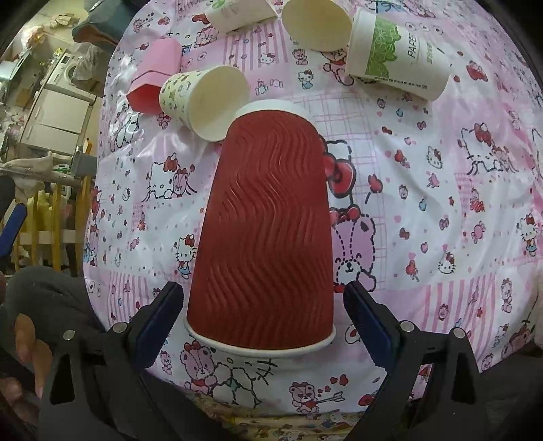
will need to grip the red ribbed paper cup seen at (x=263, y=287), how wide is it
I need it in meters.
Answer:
0.060 meters.
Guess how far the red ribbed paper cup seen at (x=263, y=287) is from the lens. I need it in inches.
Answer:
3.1 inches.
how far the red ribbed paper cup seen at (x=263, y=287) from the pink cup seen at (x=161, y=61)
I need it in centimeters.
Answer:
28.4 centimeters.
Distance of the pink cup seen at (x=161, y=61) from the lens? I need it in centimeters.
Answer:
18.0 centimeters.
